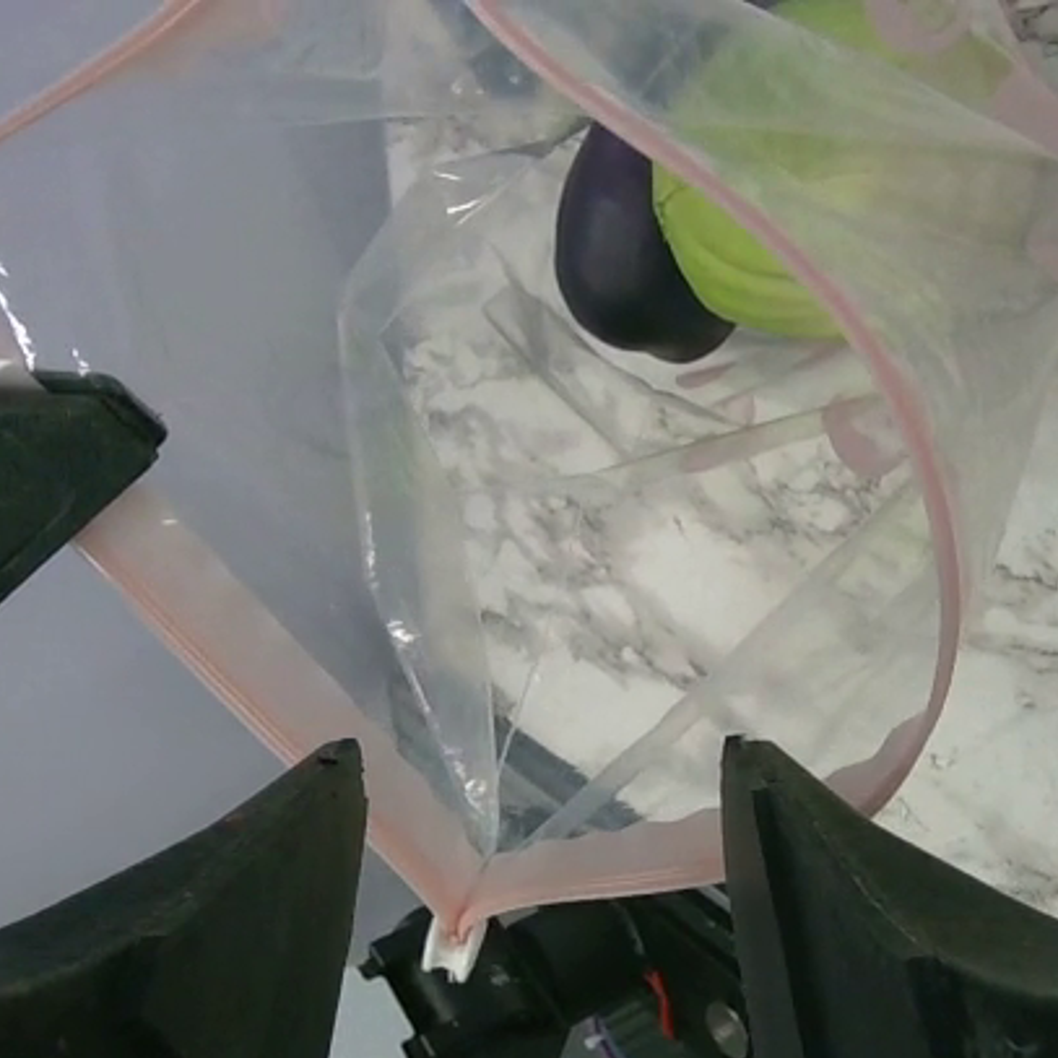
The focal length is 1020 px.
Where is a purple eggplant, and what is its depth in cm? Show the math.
Location: (627, 297)
Edge pixels: (572, 163), (674, 362)
Apparent size = √((674 − 572)² + (362 − 163)²) = 224 px
Real size ≈ 7.5 cm
Depth = focal length × real size ÷ apparent size = 1020 × 7.5 ÷ 224 = 34.2 cm
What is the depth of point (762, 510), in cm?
41.1
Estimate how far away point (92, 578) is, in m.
0.622
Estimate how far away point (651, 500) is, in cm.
46.8
